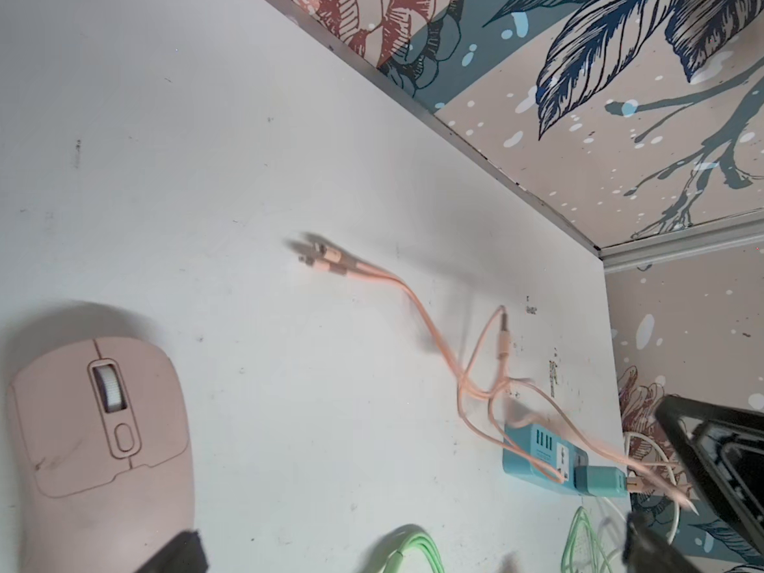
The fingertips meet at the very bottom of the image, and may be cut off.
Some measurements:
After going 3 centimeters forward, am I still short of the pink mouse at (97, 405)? yes
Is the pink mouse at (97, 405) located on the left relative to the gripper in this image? yes
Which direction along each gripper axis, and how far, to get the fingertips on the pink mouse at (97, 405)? left 12.0 centimeters / down 2.0 centimeters / forward 7.0 centimeters
